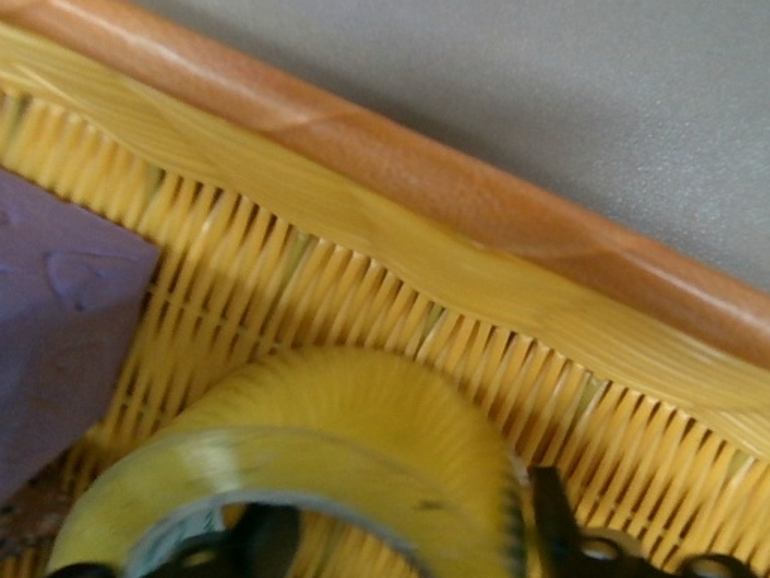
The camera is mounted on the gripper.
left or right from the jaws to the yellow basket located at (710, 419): right
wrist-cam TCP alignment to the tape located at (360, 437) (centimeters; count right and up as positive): [-0.7, 3.6]
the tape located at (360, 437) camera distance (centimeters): 10.9
